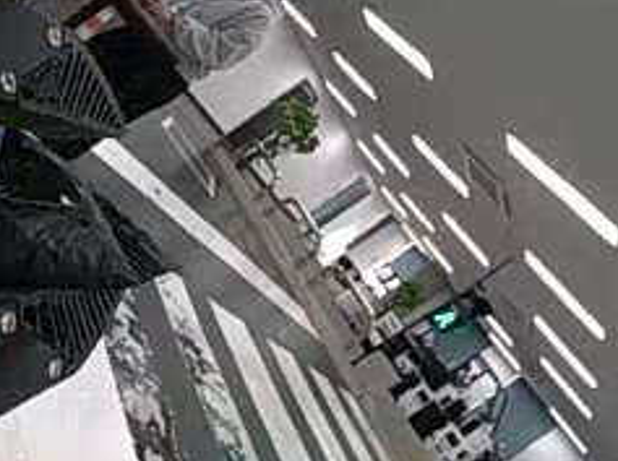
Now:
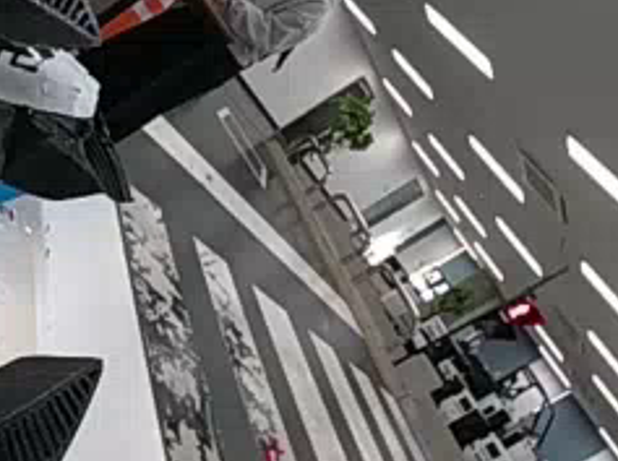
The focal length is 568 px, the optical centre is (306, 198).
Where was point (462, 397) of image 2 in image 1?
[420, 389]
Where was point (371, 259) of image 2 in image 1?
[323, 259]
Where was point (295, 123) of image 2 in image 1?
[241, 128]
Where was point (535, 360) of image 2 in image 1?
[486, 347]
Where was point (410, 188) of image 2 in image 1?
[358, 186]
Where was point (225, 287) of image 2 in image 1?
[181, 303]
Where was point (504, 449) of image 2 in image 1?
[463, 437]
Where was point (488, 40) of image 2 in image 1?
[426, 43]
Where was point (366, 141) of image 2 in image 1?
[312, 145]
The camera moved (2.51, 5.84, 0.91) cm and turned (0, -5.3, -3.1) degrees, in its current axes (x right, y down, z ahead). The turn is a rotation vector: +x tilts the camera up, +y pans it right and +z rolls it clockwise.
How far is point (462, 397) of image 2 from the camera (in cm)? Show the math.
Same point in image 1: (420, 389)
Lens distortion: small
With the camera's turn undone = (420, 389) rotated by (0, 5.3, 3.1) degrees = (465, 401)
Shift in y = 401 - 397 = 4 px, too small to triangulate
Depth by eye ≈ 847.6 cm
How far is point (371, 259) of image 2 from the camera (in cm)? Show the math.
Same point in image 1: (323, 259)
Lens distortion: small
With the camera's turn undone = (323, 259) rotated by (0, 5.3, 3.1) degrees = (372, 262)
Shift in y = 262 - 259 = 3 px, too small to triangulate
Depth by eye ≈ 780.3 cm
